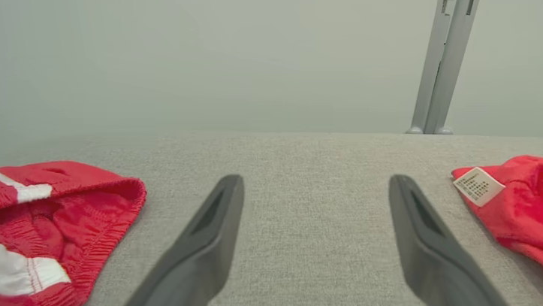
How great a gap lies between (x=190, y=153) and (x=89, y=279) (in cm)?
17.3

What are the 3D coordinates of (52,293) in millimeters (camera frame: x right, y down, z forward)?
(-120, 77, 203)

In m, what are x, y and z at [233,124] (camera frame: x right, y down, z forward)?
(-0.074, -0.056, 0.736)

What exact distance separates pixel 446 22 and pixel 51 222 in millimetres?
666

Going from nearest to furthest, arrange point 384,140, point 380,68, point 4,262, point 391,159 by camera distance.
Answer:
point 4,262 → point 391,159 → point 384,140 → point 380,68

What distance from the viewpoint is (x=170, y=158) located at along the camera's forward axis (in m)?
0.38

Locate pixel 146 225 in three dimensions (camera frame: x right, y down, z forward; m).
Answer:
(-0.096, 0.055, 0.285)

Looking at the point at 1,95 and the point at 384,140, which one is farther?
the point at 1,95

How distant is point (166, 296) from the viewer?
0.224 feet

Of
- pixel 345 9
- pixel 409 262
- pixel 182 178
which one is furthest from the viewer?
pixel 345 9

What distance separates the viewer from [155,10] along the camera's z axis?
2.088 ft

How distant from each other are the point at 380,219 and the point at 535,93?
63.4cm

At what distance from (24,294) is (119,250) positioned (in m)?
0.07

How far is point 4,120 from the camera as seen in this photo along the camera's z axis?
0.73 m

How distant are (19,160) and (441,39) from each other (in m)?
0.67

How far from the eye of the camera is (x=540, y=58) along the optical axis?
66.6 cm

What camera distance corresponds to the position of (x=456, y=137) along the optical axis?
0.43 meters

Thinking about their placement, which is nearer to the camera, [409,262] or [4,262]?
[409,262]

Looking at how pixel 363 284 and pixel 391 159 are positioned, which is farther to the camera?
pixel 391 159

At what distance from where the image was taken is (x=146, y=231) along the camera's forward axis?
0.28 m

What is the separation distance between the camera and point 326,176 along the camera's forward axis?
13.39 inches

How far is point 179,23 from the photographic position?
2.118 ft

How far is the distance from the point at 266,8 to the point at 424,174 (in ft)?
1.39
